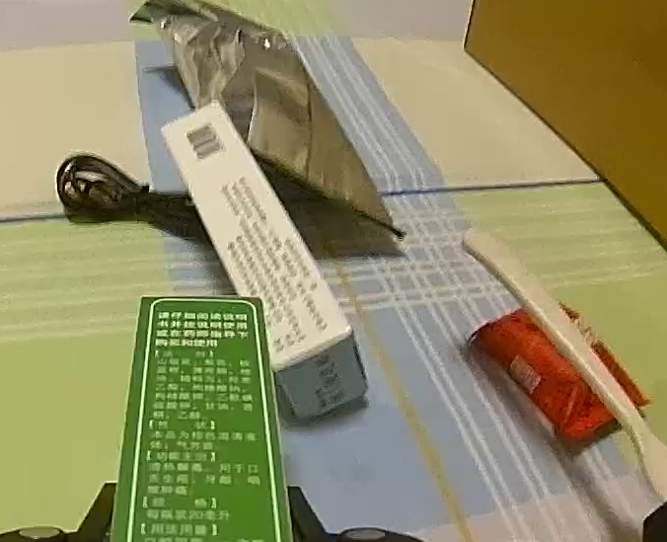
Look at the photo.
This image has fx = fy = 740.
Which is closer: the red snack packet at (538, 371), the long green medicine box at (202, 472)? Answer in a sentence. I'd say the long green medicine box.
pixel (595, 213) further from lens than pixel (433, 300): yes
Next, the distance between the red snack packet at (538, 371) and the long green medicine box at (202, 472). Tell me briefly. 17.4 cm
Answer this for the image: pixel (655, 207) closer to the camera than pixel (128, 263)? no
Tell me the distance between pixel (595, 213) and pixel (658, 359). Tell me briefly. 10.4 cm or so.
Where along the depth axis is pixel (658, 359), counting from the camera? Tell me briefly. Estimated at 30.1 cm.
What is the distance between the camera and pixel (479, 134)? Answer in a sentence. That's 42.0 cm.
